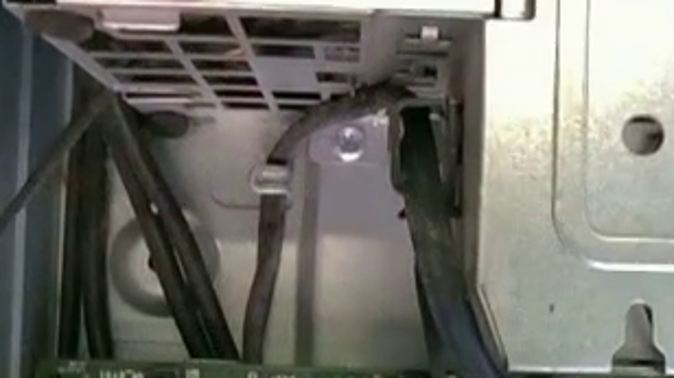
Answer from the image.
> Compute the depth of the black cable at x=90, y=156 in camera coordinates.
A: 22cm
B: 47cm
A
